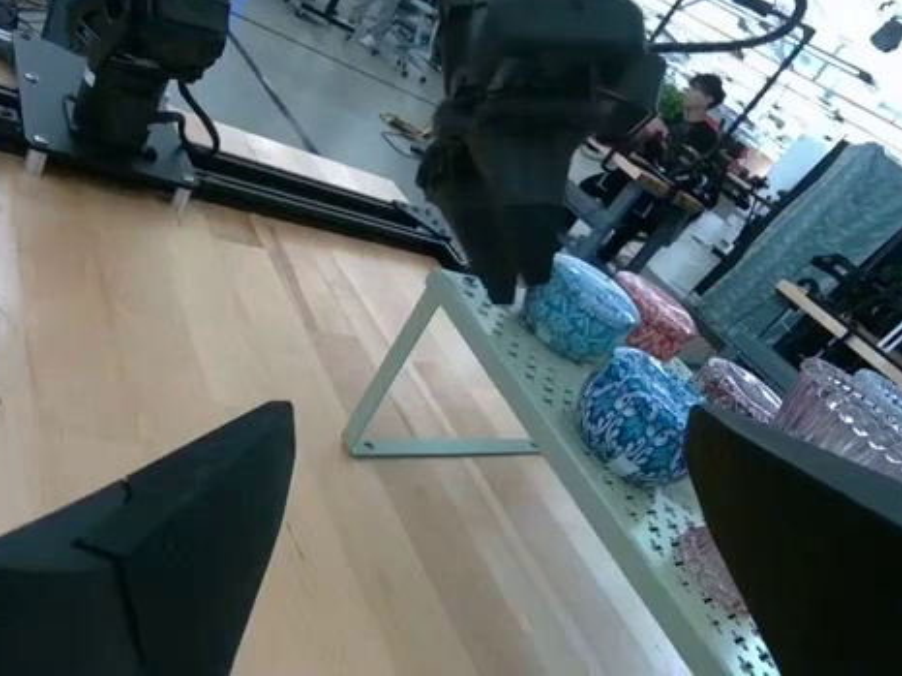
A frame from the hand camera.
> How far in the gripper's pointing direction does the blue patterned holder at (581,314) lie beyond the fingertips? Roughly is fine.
approx. 22 cm
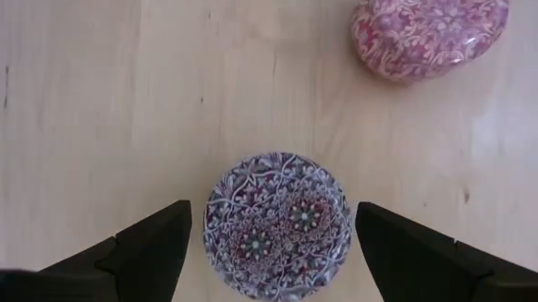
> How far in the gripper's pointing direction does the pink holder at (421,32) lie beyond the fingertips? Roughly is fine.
approx. 4 cm
